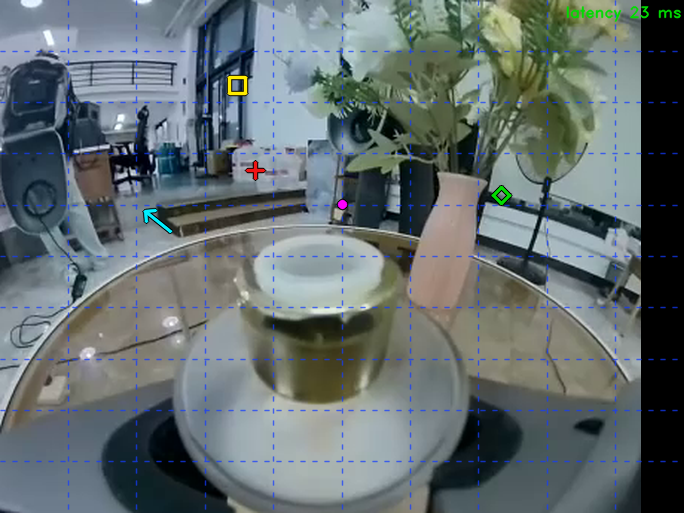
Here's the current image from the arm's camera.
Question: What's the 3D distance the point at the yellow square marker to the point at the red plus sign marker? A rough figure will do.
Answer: around 9 feet

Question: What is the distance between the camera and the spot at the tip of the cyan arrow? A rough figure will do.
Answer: around 6 feet

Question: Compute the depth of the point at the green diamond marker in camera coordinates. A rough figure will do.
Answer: around 6 feet

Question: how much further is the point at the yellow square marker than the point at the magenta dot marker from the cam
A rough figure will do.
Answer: around 6 feet

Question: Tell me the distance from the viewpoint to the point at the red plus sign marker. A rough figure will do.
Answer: around 9 feet

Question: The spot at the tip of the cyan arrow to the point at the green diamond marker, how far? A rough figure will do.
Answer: around 11 feet

